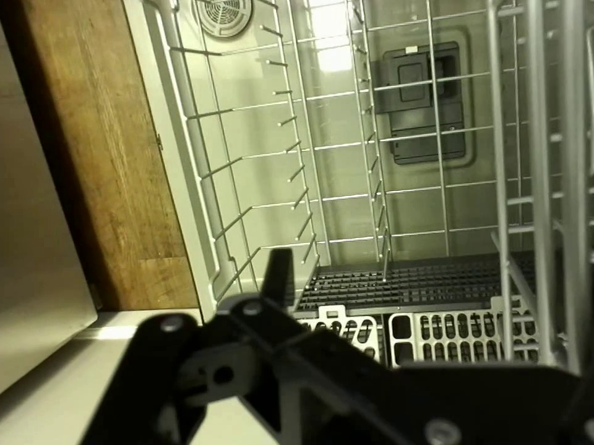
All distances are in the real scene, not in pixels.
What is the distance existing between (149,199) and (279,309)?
0.832 metres

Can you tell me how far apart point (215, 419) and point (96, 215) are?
50.8 cm

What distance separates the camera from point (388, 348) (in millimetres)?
451

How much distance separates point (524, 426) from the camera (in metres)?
0.078

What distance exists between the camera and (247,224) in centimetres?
66.7

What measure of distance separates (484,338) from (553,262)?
30.6cm

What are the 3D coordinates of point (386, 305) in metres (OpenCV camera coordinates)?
(0.090, 0.084, 0.451)

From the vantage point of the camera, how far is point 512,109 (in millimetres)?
525

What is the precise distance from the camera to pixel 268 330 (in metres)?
0.107

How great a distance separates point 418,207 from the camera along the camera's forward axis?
1.971 ft

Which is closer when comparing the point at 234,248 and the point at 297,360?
the point at 297,360

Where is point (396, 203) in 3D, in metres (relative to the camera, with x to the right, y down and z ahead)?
(0.135, -0.027, 0.607)

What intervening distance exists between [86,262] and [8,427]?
357 millimetres

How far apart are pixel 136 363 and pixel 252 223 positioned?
1.869 feet

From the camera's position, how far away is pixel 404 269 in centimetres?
53.5

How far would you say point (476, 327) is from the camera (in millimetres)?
422

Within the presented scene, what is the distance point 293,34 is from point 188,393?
0.536 metres

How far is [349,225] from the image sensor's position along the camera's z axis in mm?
633

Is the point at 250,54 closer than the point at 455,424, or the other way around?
the point at 455,424

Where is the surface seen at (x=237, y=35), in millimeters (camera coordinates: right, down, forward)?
(-75, -242, 595)

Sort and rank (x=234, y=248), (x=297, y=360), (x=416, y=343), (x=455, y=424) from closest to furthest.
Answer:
1. (x=455, y=424)
2. (x=297, y=360)
3. (x=416, y=343)
4. (x=234, y=248)

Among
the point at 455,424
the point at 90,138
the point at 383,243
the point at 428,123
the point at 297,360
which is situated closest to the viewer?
the point at 455,424

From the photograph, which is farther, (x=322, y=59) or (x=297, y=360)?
(x=322, y=59)
